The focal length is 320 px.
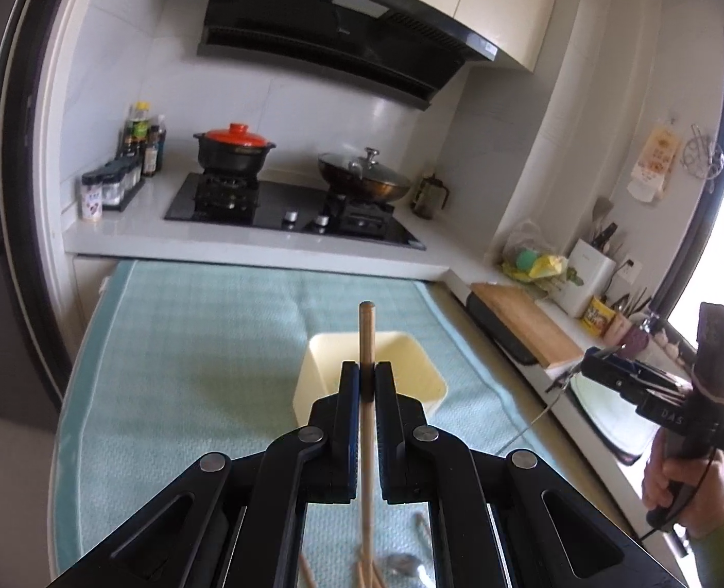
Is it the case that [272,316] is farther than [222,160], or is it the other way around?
[222,160]

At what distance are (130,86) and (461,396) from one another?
4.050 feet

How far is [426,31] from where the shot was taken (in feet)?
2.405

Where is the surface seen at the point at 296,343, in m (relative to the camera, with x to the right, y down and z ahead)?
(-0.115, 0.087, 0.552)

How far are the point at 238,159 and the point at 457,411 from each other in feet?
2.590

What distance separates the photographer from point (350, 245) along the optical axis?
2.707 feet

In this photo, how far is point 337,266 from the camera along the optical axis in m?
0.771

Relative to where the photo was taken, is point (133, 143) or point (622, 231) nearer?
point (133, 143)

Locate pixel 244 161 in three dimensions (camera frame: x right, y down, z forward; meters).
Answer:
(-0.320, -0.359, 0.771)

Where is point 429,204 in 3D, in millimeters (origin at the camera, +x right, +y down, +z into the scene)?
(287, -379, 1296)

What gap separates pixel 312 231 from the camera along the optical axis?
0.809m

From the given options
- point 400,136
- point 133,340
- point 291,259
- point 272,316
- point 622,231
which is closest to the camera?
point 133,340

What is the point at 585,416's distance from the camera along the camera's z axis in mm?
488

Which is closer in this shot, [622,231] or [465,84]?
[622,231]

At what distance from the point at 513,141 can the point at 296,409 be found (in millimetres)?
1058

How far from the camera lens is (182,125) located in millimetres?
879

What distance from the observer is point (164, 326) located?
0.467 metres

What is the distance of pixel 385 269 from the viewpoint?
32.61 inches

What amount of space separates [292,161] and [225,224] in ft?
1.769

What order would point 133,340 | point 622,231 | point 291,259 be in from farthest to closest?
point 622,231, point 291,259, point 133,340

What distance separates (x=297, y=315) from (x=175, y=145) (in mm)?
842

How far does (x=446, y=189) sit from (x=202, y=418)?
1.193 metres

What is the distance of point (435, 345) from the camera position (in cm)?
67.6
